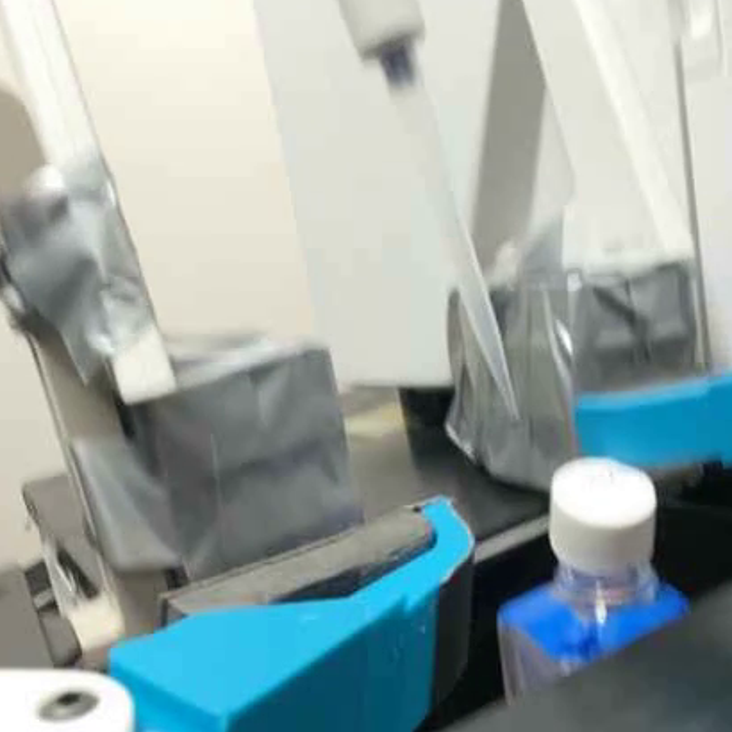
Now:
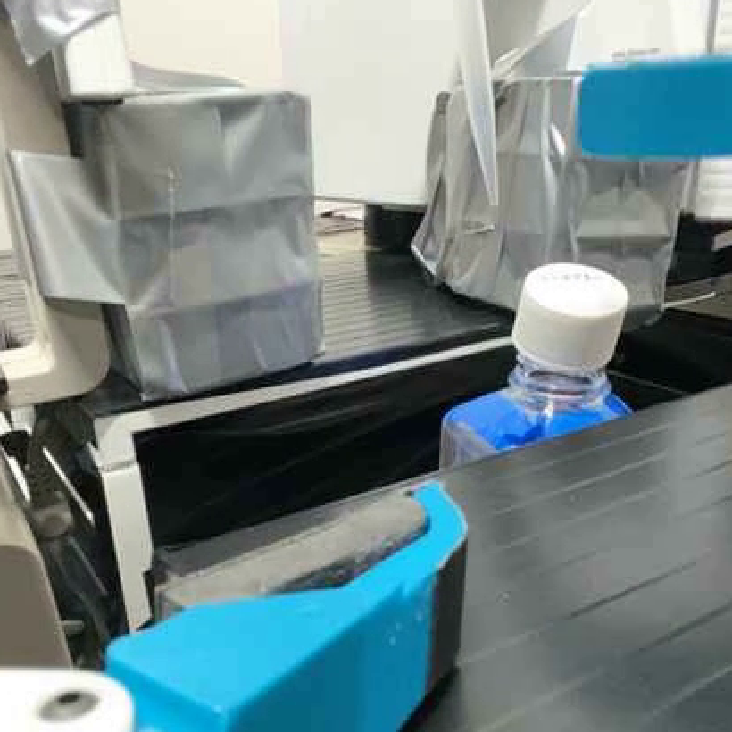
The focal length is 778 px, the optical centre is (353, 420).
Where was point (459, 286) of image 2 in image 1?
[497, 469]
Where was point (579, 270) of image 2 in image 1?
[603, 468]
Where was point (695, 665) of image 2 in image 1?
out of view
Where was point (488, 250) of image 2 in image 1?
[517, 434]
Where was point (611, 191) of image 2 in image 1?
[623, 367]
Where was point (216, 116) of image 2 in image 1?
[248, 382]
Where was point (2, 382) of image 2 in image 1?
[76, 647]
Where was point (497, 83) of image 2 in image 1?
[495, 291]
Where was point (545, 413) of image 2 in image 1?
[596, 615]
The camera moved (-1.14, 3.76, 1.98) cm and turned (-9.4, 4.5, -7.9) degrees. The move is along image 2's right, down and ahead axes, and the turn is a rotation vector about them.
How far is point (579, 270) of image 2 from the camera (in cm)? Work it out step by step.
Match in image 1: (603, 468)
Lens distortion: small
With the camera's turn undone = (603, 468) rotated by (9.4, -4.5, 7.9) degrees = (537, 370)
Shift in y = 370 - 270 = 100 px
Pixels from centre = 370 - 420 = -50 px
Depth = (focal length × move down - pixels from centre × move ahead) / shift = (778 × 3.76 - (-50) × 1.98) / 100 = (2925.28 - (-99)) / 100 = 3024.28 / 100 = 30.2 cm
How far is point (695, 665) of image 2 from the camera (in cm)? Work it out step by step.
Match in image 1: out of view, so can't triangulate
Estimated depth ≈ 15.7 cm
